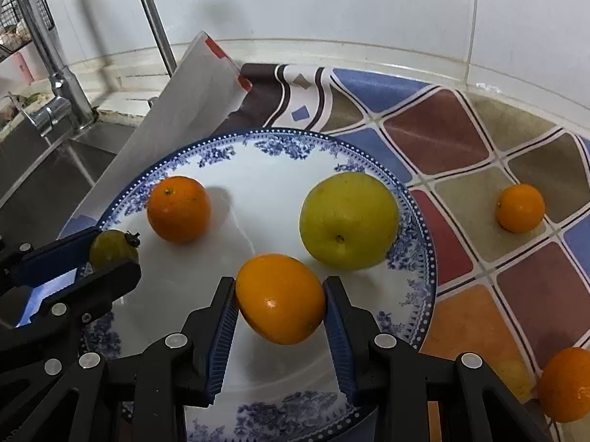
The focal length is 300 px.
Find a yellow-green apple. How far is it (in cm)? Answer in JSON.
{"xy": [349, 226], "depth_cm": 12.8}
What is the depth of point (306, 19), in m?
0.224
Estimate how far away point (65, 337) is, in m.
0.083
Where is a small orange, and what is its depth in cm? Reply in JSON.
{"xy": [520, 207], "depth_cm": 13.6}
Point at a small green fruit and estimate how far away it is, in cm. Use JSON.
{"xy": [114, 249], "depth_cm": 13.2}
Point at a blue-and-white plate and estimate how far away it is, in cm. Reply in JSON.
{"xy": [266, 158], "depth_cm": 21.7}
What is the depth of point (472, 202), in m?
0.169
